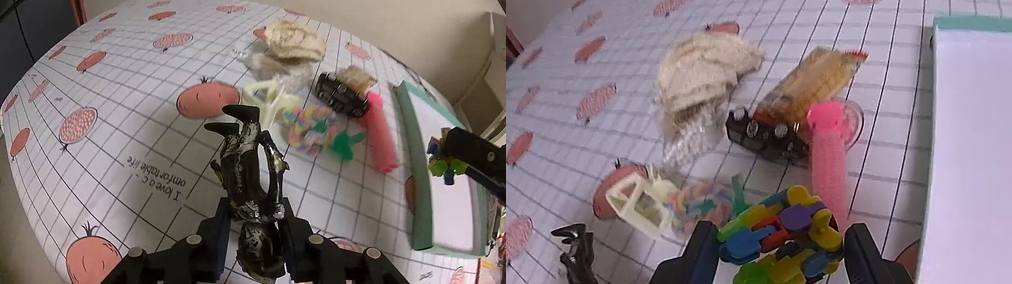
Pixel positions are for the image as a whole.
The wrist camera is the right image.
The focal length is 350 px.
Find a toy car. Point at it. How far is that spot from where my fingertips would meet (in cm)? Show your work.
Where the fingertips would meet: pixel (780, 234), depth ≈ 12.9 cm
Toy car: pixel (768, 134), depth ≈ 25.5 cm
Forward = object depth - fingertip depth = 25.5 - 12.9 = 12.6 cm
Right of the fingertips ≈ -0.7 cm
Down from the fingertips ≈ -4.0 cm
Straight-line distance = √(forward² + right² + down²) = √(12.6² + (-0.7)² + (-4.0)²) = 13.2 cm
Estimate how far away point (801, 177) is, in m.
0.260
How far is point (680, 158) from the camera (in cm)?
29.0
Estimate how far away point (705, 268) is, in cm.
10.3
